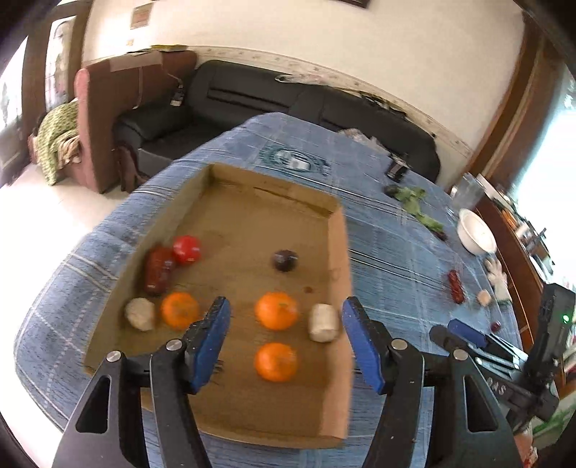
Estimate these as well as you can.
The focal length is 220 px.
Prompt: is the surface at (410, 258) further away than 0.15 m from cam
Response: yes

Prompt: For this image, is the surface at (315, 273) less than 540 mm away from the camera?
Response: yes

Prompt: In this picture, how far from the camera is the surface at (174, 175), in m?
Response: 0.299 m

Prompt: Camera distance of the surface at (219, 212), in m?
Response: 0.279 m

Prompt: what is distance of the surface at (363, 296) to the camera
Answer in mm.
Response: 259 mm

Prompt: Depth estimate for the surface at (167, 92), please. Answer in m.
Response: 1.100 m

